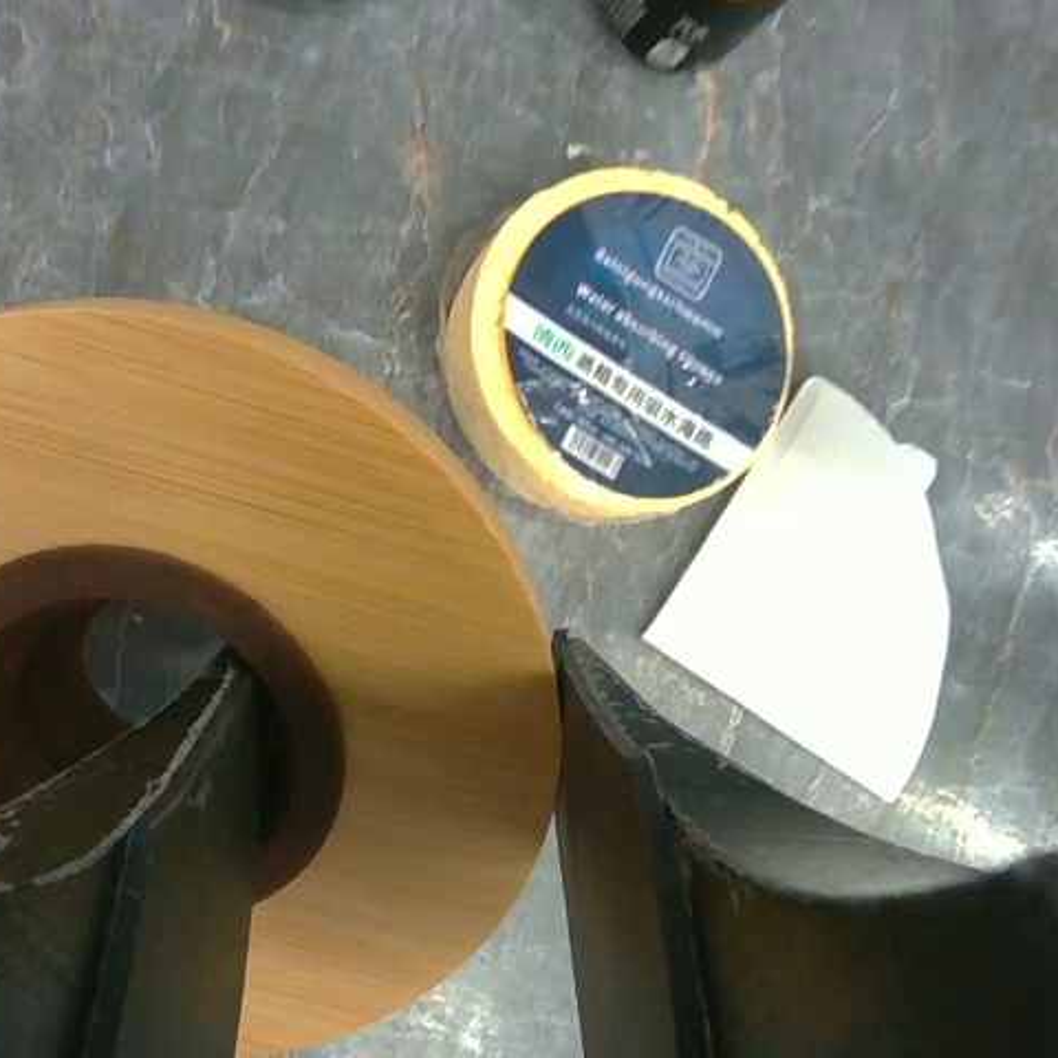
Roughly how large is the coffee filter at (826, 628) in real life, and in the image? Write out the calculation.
True span: about 11.1 cm
Edge pixels: (767, 721), (933, 461)
Span in the image = sqrt((933 - 767)^2 + (721 - 461)^2) = 308 px
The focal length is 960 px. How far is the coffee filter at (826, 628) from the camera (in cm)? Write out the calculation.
Depth = focal length * true span / span in the image = 960 * 11.1 / 308 = 34.6 cm
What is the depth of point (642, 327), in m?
0.288
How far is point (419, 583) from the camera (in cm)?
12.1
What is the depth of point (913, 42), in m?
0.361
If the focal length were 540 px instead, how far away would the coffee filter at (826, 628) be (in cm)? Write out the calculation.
Depth = focal length * true span / span in the image = 540 * 11.1 / 308 = 19.5 cm
